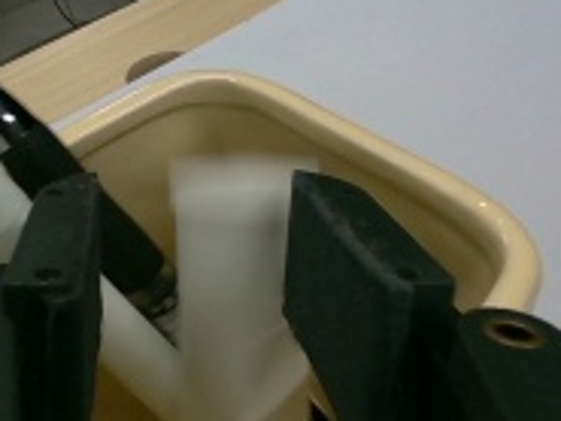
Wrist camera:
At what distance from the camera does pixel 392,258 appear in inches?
3.1
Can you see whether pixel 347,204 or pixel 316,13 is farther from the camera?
pixel 316,13
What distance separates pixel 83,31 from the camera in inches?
16.6
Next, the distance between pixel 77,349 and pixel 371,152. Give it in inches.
2.9
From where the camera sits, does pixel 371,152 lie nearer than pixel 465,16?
Yes.
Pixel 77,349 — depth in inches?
2.7
